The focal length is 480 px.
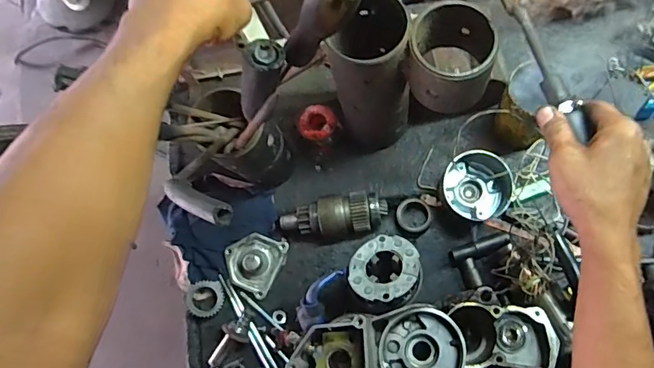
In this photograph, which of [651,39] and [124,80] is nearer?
[124,80]

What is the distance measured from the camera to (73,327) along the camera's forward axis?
0.876 ft

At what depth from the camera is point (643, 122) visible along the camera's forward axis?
1.916 ft

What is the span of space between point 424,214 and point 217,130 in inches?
11.54

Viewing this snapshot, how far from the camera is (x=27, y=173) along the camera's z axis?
28.1 cm

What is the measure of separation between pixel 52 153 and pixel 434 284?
487mm

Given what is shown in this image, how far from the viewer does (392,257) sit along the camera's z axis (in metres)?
0.525

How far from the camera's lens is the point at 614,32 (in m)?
0.655

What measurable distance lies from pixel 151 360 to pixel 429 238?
1162 millimetres

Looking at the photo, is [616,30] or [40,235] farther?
[616,30]

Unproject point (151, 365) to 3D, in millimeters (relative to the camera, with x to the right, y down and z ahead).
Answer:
(-511, 542, 1485)

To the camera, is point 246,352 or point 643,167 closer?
point 643,167

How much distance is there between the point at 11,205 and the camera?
10.57 inches

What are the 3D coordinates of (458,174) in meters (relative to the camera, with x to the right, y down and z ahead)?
(0.182, -0.013, 0.636)

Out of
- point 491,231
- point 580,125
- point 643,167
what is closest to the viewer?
point 643,167

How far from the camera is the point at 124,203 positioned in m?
0.309

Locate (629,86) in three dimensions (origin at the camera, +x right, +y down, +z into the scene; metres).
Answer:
(0.405, -0.130, 0.591)

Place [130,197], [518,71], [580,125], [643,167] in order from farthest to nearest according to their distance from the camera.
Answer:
1. [518,71]
2. [580,125]
3. [643,167]
4. [130,197]

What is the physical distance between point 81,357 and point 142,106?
0.159m

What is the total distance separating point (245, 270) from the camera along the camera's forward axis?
2.125 ft

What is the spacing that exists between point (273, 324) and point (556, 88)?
0.457 metres

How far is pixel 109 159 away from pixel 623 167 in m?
0.364

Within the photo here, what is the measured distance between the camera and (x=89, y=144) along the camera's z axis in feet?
1.007
